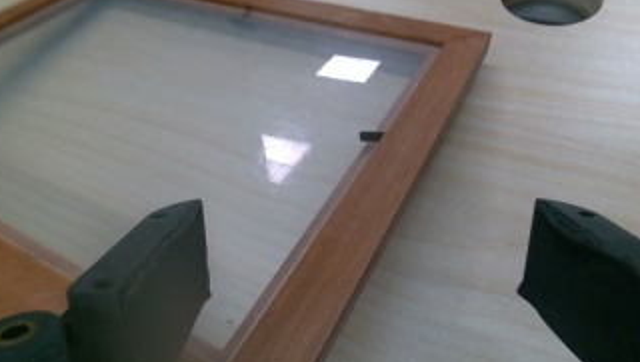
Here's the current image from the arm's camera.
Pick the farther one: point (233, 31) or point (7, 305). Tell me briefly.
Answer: point (233, 31)
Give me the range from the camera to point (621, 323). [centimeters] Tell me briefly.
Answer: Its depth is about 6.9 cm.
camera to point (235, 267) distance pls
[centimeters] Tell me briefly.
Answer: It's roughly 16.1 cm from the lens.
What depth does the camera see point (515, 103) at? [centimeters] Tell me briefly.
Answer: Somewhere near 18.9 cm.
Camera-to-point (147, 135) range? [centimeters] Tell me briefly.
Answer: Its depth is about 21.4 cm.
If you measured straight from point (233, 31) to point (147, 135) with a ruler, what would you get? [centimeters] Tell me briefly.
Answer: The distance is about 8.1 cm.
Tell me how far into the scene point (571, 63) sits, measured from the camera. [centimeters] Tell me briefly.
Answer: Approximately 19.7 cm.
